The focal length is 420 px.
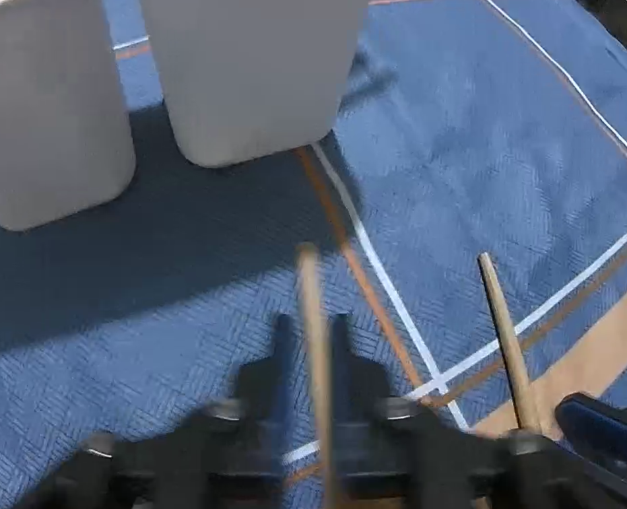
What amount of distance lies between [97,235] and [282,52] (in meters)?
0.091

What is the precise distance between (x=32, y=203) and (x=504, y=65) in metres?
0.245

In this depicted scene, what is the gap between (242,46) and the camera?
0.330 ft

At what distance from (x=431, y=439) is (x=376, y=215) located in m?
0.094

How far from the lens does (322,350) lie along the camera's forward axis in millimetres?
130

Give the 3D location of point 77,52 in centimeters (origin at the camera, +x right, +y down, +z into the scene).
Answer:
(-5.7, -4.7, 7.9)

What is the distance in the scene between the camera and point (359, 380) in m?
0.096

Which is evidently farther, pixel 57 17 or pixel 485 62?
pixel 485 62

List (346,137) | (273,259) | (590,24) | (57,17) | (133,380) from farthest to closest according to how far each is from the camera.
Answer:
(590,24)
(346,137)
(273,259)
(133,380)
(57,17)

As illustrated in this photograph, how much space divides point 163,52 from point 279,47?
0.033 meters

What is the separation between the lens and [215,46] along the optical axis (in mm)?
97

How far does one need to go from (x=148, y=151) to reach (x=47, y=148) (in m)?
0.054

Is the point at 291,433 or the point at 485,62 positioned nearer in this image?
the point at 291,433

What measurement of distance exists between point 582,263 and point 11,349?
0.228 m

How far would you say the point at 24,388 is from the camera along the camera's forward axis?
0.110m

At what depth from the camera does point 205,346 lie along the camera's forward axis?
126mm

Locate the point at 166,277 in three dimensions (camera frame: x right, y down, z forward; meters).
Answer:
(-0.049, 0.008, 0.134)

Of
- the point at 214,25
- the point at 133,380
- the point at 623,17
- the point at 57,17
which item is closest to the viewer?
the point at 57,17

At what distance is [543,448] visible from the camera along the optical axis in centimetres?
6.8

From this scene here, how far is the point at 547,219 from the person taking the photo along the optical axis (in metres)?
0.162

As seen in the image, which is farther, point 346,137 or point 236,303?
point 346,137

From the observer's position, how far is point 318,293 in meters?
0.138

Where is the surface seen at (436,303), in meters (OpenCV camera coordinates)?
(0.043, 0.018, 0.141)
